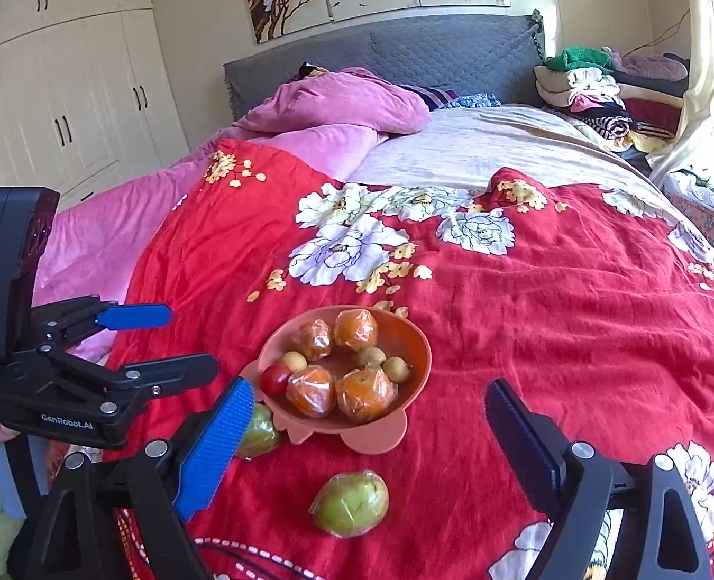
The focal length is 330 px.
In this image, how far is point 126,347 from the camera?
1.245 ft

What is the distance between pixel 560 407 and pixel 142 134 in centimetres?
296.3

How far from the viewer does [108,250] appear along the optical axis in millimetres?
401

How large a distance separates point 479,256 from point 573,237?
15.0 centimetres

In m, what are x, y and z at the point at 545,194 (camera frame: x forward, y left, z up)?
(0.421, -0.286, 0.147)

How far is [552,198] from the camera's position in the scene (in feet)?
1.37

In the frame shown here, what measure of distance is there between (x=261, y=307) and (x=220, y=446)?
11.14 inches

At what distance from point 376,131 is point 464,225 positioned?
684 millimetres

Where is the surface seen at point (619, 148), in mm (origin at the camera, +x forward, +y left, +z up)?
(1020, -1194, 661)

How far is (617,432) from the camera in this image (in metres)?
0.15

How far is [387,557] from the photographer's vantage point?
0.488 ft

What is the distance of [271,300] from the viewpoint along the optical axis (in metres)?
0.37

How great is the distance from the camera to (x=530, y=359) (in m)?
0.24

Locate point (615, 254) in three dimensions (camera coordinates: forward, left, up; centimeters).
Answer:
(31.2, -32.6, 4.7)

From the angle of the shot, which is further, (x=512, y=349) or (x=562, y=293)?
(x=562, y=293)

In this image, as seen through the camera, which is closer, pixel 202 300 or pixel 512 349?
pixel 512 349

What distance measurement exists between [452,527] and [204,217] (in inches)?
18.88

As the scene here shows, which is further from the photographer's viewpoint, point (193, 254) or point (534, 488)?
point (193, 254)

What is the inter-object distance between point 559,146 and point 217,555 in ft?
3.50

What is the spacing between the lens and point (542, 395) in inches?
8.30

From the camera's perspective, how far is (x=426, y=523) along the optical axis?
159 millimetres

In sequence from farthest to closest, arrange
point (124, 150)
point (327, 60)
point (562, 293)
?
point (124, 150) → point (327, 60) → point (562, 293)

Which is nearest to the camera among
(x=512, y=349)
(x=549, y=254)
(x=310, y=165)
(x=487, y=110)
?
(x=512, y=349)
